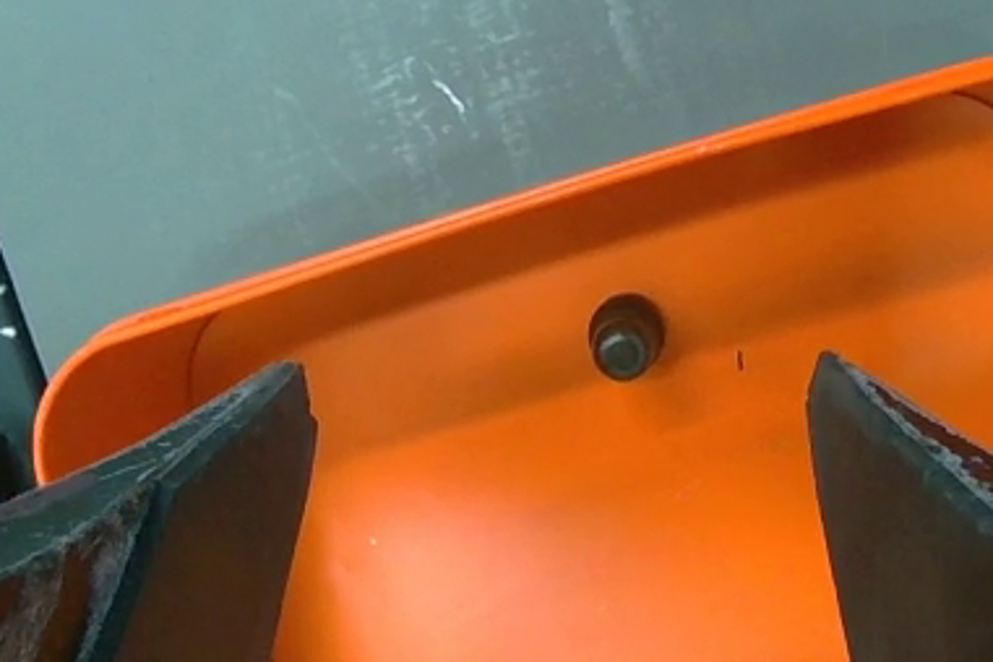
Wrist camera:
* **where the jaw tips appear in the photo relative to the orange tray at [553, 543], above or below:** above
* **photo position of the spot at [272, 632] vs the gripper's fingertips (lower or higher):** lower
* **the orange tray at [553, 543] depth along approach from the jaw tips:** 1.2 centimeters
